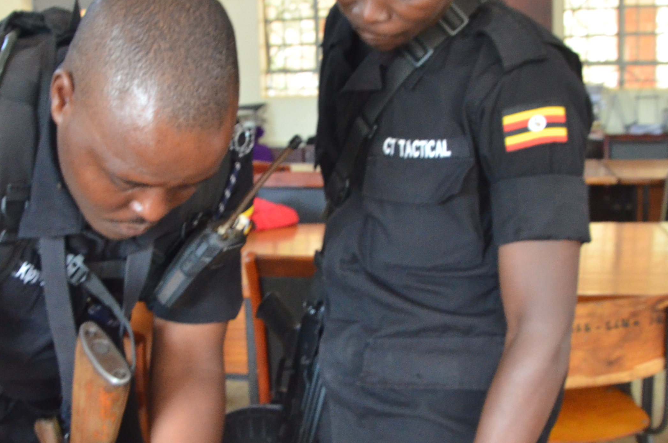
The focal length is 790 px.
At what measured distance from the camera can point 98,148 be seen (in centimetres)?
79

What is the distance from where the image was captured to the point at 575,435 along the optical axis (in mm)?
1944

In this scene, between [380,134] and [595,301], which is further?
[595,301]

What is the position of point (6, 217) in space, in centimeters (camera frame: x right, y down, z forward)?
(-36, 0, 87)

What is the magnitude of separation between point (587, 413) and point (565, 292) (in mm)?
1225

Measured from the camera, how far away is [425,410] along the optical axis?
110 centimetres

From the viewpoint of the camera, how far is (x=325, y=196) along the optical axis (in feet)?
4.47

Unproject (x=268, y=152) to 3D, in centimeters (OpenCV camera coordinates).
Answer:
(-45, -47, 540)

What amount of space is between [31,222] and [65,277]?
8 cm

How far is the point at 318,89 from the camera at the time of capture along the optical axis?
4.15 ft

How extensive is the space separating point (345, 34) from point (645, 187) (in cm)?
362

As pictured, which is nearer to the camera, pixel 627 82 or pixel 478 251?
pixel 478 251

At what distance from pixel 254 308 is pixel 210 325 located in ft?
3.84

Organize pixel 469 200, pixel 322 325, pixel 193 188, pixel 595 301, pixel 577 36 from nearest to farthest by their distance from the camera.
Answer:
pixel 193 188 < pixel 469 200 < pixel 322 325 < pixel 595 301 < pixel 577 36

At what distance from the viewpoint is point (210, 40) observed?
31.5 inches

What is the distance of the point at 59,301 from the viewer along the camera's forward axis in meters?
0.92

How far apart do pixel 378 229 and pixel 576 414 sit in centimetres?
120

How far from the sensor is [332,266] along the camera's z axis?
3.87ft

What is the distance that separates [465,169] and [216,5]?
397 millimetres

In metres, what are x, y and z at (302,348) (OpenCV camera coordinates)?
(-0.06, 0.23, 1.43)

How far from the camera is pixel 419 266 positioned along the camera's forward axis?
3.54 ft

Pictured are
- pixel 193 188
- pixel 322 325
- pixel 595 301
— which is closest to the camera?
pixel 193 188

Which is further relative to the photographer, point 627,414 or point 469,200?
point 627,414
